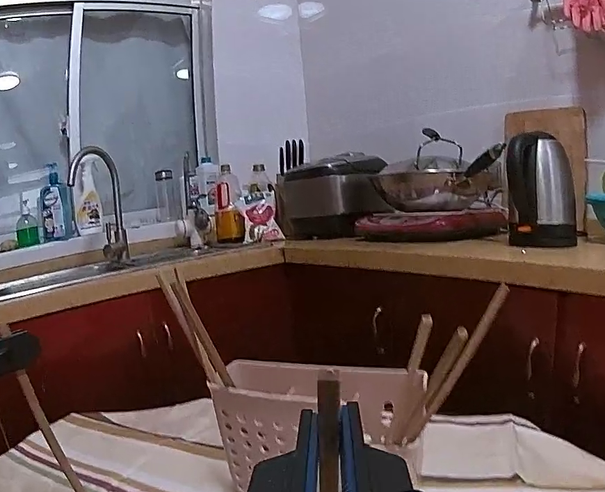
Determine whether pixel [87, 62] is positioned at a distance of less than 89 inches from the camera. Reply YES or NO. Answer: YES.
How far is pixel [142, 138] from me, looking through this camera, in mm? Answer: About 1622 millimeters.
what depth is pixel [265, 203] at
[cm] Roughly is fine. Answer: About 141 centimeters.
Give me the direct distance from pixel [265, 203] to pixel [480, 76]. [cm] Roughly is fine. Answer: About 81 centimeters.
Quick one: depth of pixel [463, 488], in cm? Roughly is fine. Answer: About 36 centimeters.
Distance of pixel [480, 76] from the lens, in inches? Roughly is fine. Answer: About 47 inches.
